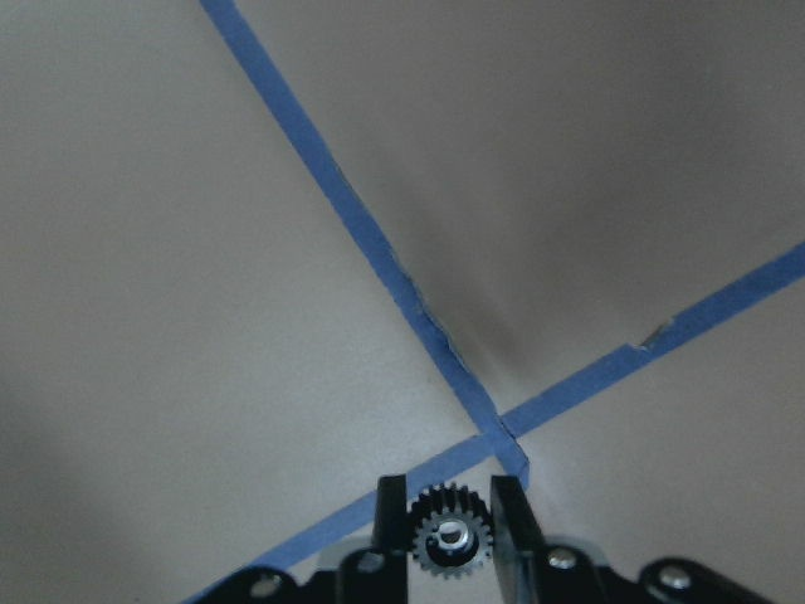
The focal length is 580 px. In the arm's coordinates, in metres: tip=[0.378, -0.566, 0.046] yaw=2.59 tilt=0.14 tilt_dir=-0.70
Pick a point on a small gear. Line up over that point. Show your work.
Small gear: at (450, 521)
Going straight down, the gripper lands at: (448, 512)
Gap right in the picture ≈ 0.001 m
Gap up in the picture ≈ 0.002 m
Picture right, in the arm's axes = (cos(yaw), sin(yaw)) = (cos(2.59), sin(2.59)) = (-0.852, 0.524)
Picture up, in the arm's axes = (-sin(yaw), cos(yaw)) = (-0.524, -0.852)
Move = gap right · picture right + gap up · picture up = 0.001 · (-0.852, 0.524) + 0.002 · (-0.524, -0.852) = (-0.002, -0.001) m
New position = tip + move = (0.378, -0.566) + (-0.002, -0.001) = (0.376, -0.567) m
Distance to move = √((-0.002)² + (-0.001)²) = 0.002 m
Already lined up (within 0.02 m)? 0.002 < 0.02, so yes
